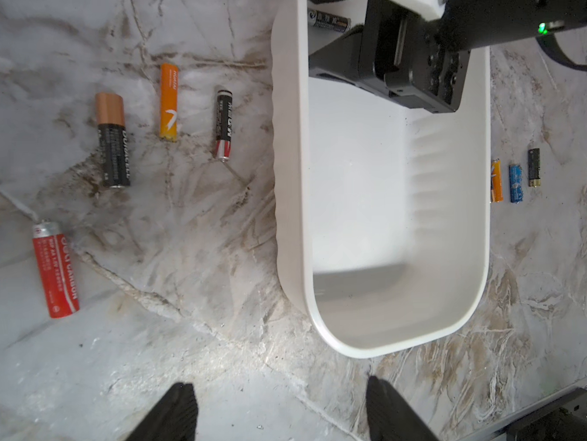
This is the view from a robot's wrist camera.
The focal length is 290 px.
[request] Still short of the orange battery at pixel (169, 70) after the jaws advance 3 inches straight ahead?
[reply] yes
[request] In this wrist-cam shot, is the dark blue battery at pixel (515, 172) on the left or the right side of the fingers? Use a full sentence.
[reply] With the gripper as reference, the dark blue battery at pixel (515, 172) sits to the right.
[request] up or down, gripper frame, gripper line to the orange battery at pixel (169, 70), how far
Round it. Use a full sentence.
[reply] In the wrist view, the vertical jog that puts the tool tip in line with the orange battery at pixel (169, 70) is 3 inches up.
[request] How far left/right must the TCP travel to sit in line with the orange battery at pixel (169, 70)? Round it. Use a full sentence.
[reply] Lining my fingers up with the orange battery at pixel (169, 70) takes a sideways move of 3 inches to the left.
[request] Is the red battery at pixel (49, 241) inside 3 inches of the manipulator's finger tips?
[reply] no
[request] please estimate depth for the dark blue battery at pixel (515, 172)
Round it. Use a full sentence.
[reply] The range from the camera to the dark blue battery at pixel (515, 172) is 14 inches.
